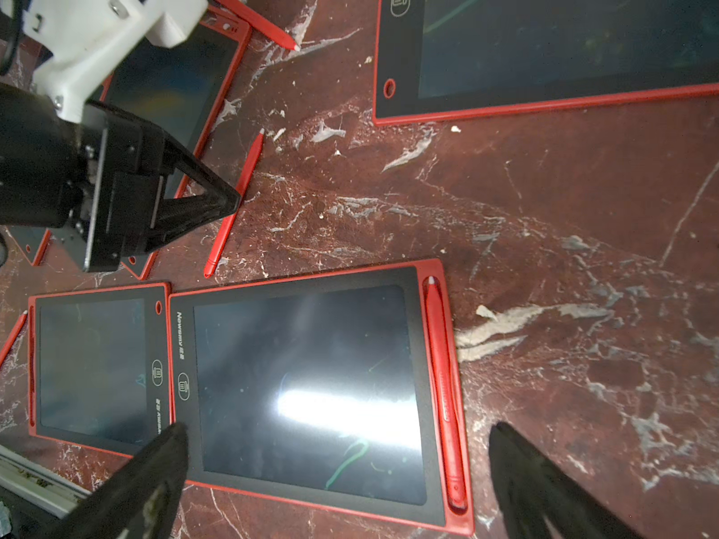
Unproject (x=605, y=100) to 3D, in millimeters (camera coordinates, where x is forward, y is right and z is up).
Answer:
(160, 121, 78)

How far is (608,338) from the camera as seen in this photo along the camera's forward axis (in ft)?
0.525

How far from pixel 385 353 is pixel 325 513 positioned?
0.368 feet

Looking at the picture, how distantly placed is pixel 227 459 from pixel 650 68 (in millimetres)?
335

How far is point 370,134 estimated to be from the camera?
0.199 metres

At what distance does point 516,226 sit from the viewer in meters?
0.173

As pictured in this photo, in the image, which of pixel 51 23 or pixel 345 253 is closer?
pixel 51 23

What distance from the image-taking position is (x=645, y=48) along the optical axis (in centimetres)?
15.5

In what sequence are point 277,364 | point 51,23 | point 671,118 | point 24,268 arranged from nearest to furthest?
1. point 51,23
2. point 671,118
3. point 277,364
4. point 24,268

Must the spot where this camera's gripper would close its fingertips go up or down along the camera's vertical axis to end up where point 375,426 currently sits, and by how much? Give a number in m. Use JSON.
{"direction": "down", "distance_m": 0.041}

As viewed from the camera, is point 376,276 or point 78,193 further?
point 376,276

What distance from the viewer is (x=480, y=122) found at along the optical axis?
0.589 ft

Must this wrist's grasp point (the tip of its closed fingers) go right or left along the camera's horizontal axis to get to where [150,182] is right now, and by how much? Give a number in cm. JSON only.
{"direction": "left", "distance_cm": 8.9}

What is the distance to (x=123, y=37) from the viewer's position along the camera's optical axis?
12.5 centimetres

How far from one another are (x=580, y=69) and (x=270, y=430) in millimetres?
273

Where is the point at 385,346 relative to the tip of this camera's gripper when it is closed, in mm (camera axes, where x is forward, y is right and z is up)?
(94, 22, 5)

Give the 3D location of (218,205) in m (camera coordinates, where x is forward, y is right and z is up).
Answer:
(0.204, -0.099, 0.042)

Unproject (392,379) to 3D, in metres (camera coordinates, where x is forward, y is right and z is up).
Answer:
(0.188, 0.019, -0.063)

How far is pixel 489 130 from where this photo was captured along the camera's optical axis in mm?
178

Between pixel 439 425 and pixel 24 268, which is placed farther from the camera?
pixel 24 268

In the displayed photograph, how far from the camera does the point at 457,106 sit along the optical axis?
0.180m

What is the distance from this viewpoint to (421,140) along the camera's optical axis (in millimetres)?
190

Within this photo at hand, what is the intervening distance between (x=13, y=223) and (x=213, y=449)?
18.9 centimetres

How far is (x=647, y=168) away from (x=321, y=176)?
0.572 feet

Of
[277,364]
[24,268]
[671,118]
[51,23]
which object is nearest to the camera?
[51,23]

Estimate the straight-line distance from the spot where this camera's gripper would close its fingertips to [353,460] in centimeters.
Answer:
11.8

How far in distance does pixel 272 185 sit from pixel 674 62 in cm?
22.5
